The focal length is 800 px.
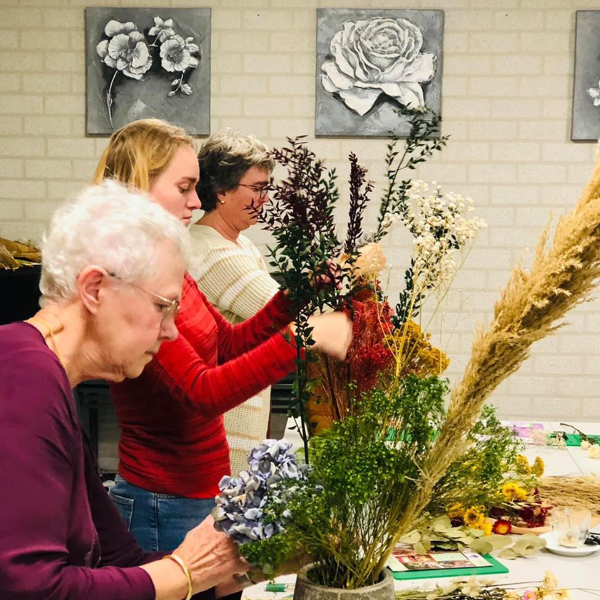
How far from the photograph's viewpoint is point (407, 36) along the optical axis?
4429 millimetres

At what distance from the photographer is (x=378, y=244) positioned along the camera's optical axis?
4.32 ft

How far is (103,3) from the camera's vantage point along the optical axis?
14.8 ft

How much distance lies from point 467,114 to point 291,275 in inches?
145

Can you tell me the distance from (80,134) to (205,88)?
2.55ft

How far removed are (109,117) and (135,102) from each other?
0.18 m

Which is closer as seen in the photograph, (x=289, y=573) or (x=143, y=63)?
(x=289, y=573)

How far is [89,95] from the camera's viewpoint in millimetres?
4539

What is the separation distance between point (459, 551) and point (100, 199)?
103 centimetres

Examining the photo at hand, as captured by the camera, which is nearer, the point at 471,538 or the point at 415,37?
the point at 471,538

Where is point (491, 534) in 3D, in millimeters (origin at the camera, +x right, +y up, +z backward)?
(425, -521, -1772)

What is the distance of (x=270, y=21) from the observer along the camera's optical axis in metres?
4.48

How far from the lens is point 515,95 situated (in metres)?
4.49

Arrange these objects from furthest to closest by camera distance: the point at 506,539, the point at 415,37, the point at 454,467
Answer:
the point at 415,37, the point at 506,539, the point at 454,467

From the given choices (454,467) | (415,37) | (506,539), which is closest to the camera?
(454,467)

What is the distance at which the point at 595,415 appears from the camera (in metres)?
4.55

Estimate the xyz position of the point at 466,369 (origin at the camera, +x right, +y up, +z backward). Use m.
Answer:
(0.21, -0.09, -1.00)

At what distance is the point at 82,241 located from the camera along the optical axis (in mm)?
1155

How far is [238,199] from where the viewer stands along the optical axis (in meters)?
2.59

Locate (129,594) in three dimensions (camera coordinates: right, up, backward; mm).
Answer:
(-239, -414, -1119)

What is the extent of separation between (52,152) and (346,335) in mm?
3769

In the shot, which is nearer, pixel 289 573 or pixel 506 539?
pixel 289 573

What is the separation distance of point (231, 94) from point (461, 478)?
372 centimetres
